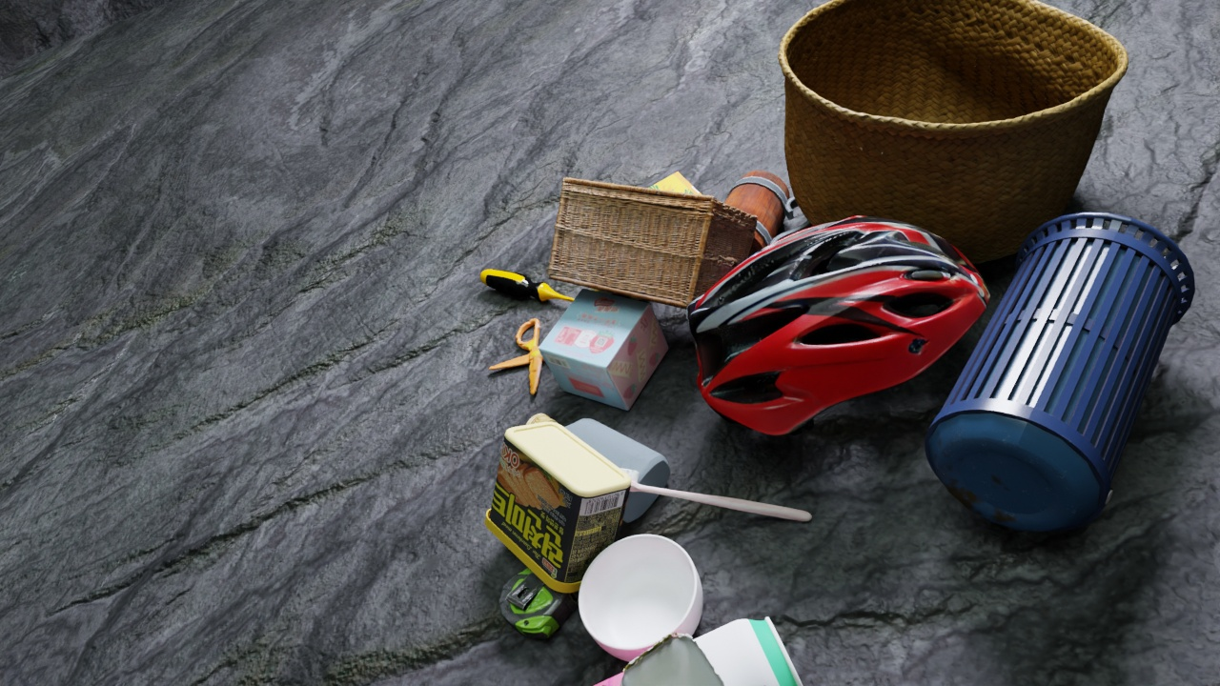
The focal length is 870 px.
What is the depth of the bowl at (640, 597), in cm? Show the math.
Opposite edges: (633, 534), (633, 659)
True size ≈ 10.6 cm
Apparent size = 659 - 534 = 125 px
Distance from the camera = focal length * true size / apparent size = 870 * 10.6 / 125 = 73.8 cm
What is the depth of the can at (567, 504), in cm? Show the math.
Opposite edges: (501, 450), (617, 532)
True size ≈ 13.1 cm
Apparent size = sqrt((617 - 501)^2 + (532 - 450)^2) = 142 px
Distance from the camera = focal length * true size / apparent size = 870 * 13.1 / 142 = 80.3 cm
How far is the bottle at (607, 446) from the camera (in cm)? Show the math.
Opposite edges: (536, 413), (638, 519)
True size ≈ 14.6 cm
Apparent size = sqrt((638 - 536)^2 + (519 - 413)^2) = 147 px
Distance from the camera = focal length * true size / apparent size = 870 * 14.6 / 147 = 86.4 cm
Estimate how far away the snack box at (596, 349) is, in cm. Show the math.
Opposite edges: (637, 299), (575, 395)
True size ≈ 12.4 cm
Apparent size = sqrt((637 - 575)^2 + (395 - 299)^2) = 114 px
Distance from the camera = focal length * true size / apparent size = 870 * 12.4 / 114 = 94.6 cm
